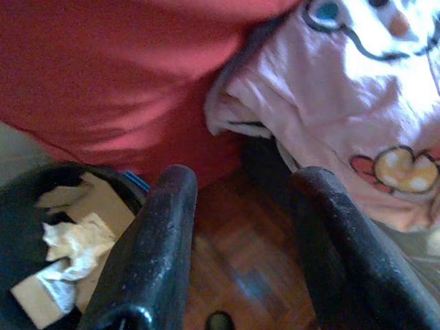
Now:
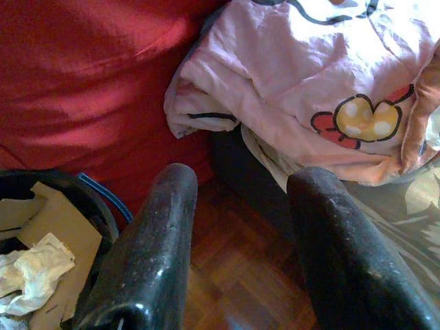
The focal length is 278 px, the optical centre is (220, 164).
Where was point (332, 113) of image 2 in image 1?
[372, 159]
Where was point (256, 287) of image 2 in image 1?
[270, 274]
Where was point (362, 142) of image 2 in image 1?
[396, 191]
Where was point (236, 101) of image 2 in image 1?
[279, 125]
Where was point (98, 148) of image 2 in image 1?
[143, 146]
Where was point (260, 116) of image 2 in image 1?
[300, 143]
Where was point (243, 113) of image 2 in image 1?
[284, 137]
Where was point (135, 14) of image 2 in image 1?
[194, 43]
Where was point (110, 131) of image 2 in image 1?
[154, 133]
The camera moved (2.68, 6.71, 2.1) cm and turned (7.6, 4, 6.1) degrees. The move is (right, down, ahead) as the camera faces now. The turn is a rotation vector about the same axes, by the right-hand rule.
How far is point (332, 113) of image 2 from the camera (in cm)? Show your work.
Match in image 1: (372, 159)
Lens distortion: small
Without the rotation = (372, 159) rotated by (-7.6, -4, -6.1) degrees = (349, 181)
Parallax in y = 181 - 113 = 68 px
Pixels from centre = 181 - 164 = 17 px
Depth = (focal length · move down - pixels from centre · move ahead) / parallax = (278 · 6.71 - 17 · 2.1) / 68 = (1865.38 - 35.7) / 68 = 1829.68 / 68 = 26.9 cm
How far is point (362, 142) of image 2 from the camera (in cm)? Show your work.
Match in image 1: (396, 191)
Lens distortion: small
Without the rotation = (396, 191) rotated by (-7.6, -4, -6.1) degrees = (376, 209)
Parallax in y = 209 - 142 = 67 px
Pixels from centre = 209 - 164 = 45 px
Depth = (focal length · move down - pixels from centre · move ahead) / parallax = (278 · 6.71 - 45 · 2.1) / 67 = (1865.38 - 94.5) / 67 = 1770.88 / 67 = 26.4 cm
